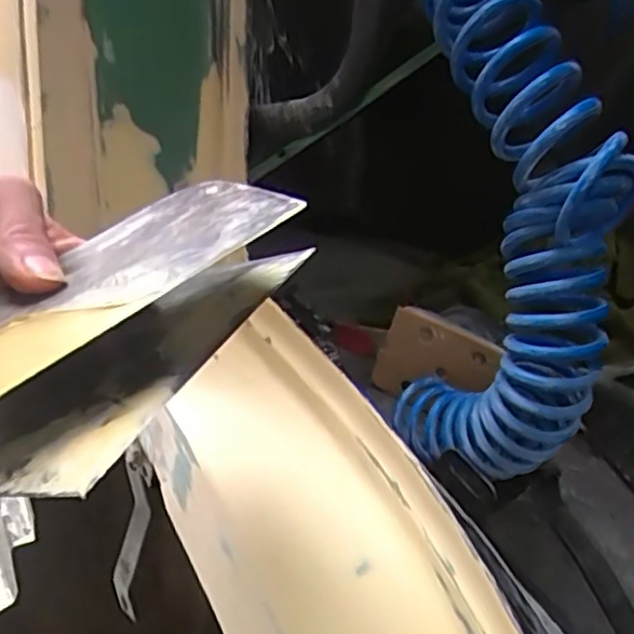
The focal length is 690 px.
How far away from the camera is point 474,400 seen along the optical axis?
0.407 metres

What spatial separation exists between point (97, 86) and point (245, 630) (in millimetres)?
338

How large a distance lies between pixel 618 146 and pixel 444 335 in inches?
8.50

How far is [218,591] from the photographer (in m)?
0.390

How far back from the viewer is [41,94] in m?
0.455

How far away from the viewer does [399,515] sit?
1.184ft

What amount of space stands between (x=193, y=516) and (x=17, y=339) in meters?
0.206

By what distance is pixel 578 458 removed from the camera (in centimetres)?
51.1

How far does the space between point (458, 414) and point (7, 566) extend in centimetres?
89.8

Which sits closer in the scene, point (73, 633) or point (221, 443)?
point (221, 443)

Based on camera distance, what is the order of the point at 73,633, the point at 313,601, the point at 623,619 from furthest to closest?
1. the point at 73,633
2. the point at 623,619
3. the point at 313,601

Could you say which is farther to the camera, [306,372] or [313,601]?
[306,372]

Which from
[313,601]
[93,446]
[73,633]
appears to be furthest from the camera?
[73,633]

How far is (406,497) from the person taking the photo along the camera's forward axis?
359 mm

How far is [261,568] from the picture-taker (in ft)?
1.152

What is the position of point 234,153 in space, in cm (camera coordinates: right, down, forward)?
(-5.3, -10.6, 46.8)

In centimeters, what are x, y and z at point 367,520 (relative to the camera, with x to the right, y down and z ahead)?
(2.7, 11.0, 36.5)

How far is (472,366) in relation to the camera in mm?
494

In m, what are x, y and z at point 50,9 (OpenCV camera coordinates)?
(-0.157, -0.181, 0.443)

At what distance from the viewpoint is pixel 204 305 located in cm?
29.9

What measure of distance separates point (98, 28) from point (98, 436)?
12.39 inches

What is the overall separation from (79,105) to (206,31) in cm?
9.4

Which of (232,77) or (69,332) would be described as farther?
(232,77)
